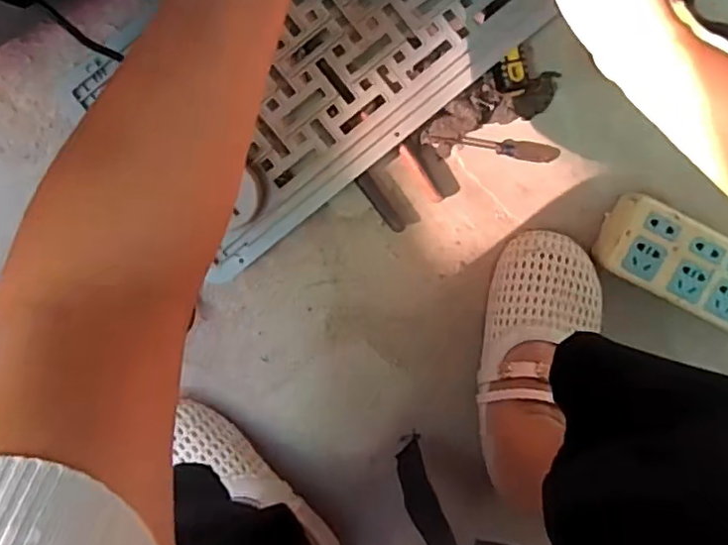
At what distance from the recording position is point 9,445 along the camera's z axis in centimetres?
19.0

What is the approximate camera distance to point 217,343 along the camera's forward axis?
1.931ft

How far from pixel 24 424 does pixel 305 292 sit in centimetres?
39.7

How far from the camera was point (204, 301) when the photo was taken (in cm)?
57.9

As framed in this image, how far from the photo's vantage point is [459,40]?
502 mm

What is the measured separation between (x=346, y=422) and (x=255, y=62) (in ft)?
1.347

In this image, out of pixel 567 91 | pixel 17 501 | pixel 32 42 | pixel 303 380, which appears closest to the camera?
pixel 17 501

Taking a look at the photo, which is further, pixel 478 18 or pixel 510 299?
pixel 510 299

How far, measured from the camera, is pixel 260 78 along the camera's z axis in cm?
31.2

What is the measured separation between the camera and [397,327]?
1.992 ft

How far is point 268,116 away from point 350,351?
0.241 metres

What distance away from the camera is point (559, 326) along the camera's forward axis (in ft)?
1.886

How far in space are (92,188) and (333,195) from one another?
0.312 m

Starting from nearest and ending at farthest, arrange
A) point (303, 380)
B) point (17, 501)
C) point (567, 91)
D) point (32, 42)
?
point (17, 501)
point (32, 42)
point (567, 91)
point (303, 380)

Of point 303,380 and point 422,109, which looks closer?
point 422,109

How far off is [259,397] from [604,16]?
448 mm

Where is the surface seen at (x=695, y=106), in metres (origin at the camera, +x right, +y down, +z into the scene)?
(0.183, -0.093, 0.325)

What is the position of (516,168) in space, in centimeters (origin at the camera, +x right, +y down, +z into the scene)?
(14.5, -10.1, 56.8)

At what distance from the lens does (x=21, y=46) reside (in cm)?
48.6

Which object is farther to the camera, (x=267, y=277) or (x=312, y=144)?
(x=267, y=277)

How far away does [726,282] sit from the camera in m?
0.577

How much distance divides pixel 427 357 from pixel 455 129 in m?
0.225

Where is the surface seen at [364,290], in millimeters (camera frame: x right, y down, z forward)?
(0, 13, 594)
